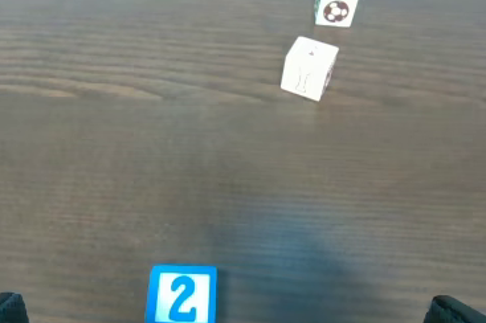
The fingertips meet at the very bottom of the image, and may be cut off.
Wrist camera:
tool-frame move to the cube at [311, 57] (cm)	6.3 to the right, then 0.9 up, then 22.9 forward
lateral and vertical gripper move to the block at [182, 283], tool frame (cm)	1.7 to the left, then 5.9 down
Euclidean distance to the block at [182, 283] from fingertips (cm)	9.8
